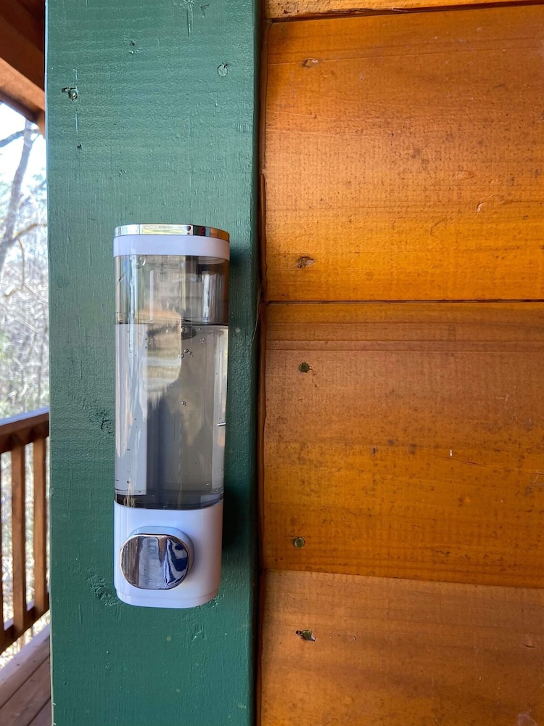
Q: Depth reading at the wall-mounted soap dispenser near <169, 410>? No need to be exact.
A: 13 in
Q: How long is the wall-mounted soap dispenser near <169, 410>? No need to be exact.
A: 8 in
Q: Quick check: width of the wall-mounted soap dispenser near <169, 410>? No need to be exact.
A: 2 in
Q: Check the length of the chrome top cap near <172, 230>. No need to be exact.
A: 2 in
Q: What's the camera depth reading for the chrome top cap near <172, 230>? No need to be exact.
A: 13 in
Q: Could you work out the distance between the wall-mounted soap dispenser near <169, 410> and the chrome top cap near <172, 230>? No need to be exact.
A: 4 in
